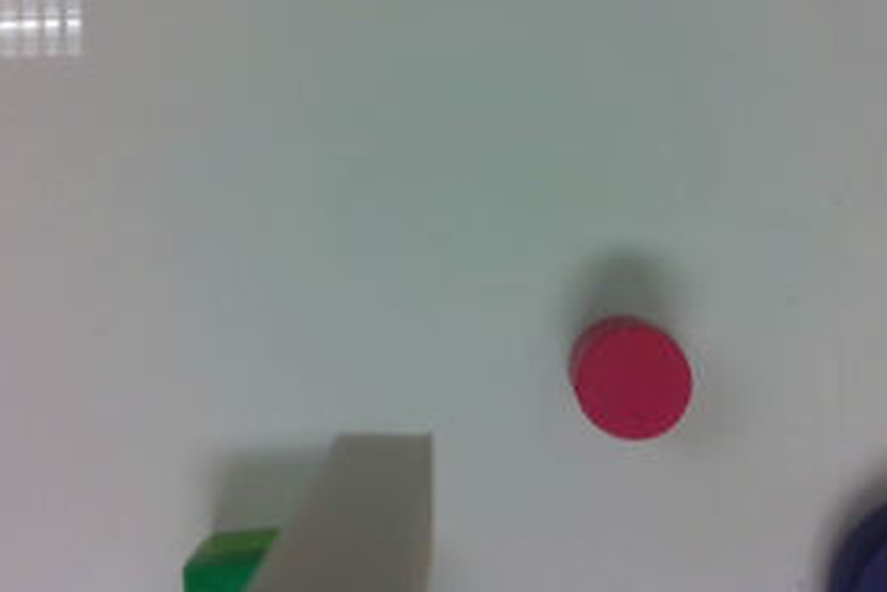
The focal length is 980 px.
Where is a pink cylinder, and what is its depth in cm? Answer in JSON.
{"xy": [631, 381], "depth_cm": 29.5}
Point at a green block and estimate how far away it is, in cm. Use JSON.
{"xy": [229, 561], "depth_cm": 29.8}
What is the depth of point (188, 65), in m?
0.319
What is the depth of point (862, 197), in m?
0.316
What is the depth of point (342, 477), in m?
0.123
